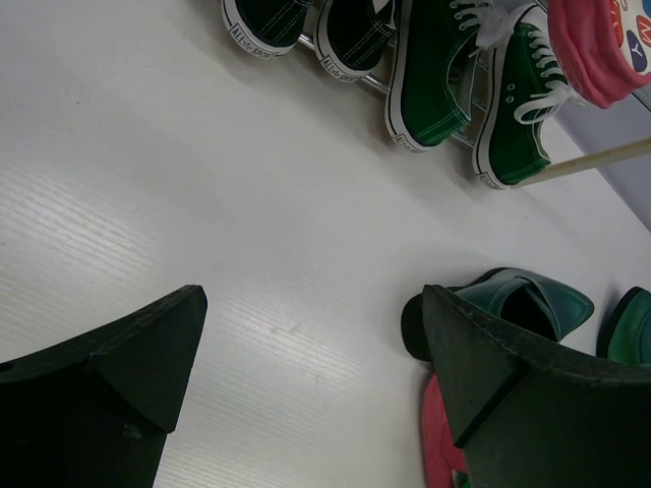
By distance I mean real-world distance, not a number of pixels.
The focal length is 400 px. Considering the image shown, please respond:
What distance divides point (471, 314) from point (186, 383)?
0.302 feet

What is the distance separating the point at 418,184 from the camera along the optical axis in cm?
45.6

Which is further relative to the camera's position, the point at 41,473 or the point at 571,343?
the point at 571,343

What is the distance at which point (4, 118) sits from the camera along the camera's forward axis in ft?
0.867

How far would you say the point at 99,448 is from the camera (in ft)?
0.271

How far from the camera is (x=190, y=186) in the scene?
32.4 centimetres

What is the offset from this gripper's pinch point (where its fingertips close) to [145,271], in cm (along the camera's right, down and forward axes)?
(-13.3, 0.1, 15.1)

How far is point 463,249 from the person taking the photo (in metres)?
0.484

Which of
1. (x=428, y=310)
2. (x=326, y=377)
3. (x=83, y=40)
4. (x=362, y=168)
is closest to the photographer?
(x=428, y=310)

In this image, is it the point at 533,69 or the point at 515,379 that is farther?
the point at 533,69

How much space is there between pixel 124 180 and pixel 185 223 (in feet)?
0.177

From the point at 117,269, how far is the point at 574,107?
0.672 metres

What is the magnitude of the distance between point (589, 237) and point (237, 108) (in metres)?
0.592

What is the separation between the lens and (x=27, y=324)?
0.853 feet

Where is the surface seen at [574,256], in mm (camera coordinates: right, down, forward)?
(381, 11, 612)

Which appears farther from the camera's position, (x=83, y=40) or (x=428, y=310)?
(x=83, y=40)

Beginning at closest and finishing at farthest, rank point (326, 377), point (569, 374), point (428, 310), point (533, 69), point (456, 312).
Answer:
point (569, 374), point (456, 312), point (428, 310), point (326, 377), point (533, 69)

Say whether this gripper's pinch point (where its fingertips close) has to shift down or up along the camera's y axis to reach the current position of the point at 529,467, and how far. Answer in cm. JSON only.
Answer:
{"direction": "down", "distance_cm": 2.6}

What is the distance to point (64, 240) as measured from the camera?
0.275m

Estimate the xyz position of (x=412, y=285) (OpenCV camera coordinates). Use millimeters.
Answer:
(92, 39, 436)

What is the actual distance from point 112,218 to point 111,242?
0.72 inches

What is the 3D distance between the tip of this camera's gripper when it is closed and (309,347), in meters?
0.228

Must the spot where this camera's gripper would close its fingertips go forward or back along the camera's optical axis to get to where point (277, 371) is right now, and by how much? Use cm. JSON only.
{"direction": "forward", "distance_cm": 19.7}

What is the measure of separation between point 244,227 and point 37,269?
151 millimetres

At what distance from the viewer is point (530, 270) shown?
0.549 meters

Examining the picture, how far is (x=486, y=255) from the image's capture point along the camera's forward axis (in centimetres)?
50.6

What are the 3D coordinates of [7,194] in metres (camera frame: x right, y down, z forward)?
(-0.213, -0.037, 0.261)
